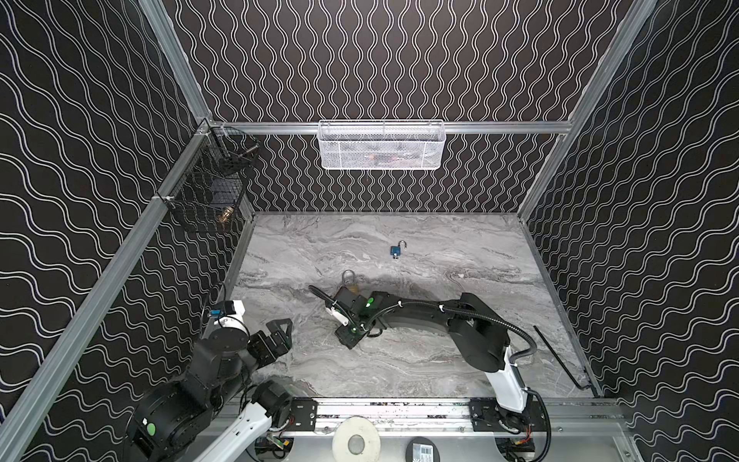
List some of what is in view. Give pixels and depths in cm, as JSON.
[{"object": "small blue padlock", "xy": [395, 250], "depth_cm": 109.0}, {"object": "white wire mesh basket", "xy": [360, 146], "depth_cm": 61.6}, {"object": "black wire mesh basket", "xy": [206, 195], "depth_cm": 95.6}]
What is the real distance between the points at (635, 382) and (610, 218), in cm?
71.4
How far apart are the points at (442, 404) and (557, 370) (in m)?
0.358
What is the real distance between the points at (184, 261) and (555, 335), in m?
1.156
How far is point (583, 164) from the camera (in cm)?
91.2
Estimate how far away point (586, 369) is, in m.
0.870
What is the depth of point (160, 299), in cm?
74.7
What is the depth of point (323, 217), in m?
1.216
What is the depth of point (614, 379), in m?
0.780
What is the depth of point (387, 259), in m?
1.084
